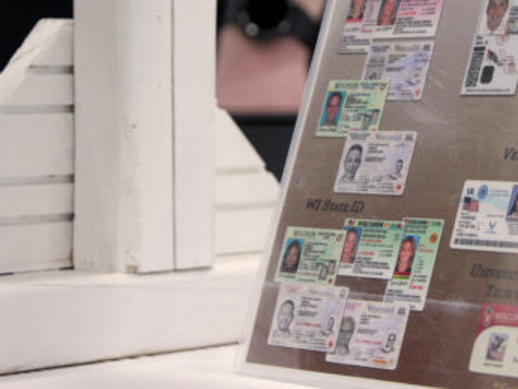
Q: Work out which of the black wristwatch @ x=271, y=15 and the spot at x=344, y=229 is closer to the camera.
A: the spot at x=344, y=229
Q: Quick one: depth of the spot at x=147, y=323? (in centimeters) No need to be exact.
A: 106 centimeters
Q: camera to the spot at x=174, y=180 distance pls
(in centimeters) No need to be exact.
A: 108 centimeters
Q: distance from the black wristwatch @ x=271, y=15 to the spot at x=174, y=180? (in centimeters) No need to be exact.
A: 34 centimeters
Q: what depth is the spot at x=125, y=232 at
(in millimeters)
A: 1067 millimeters
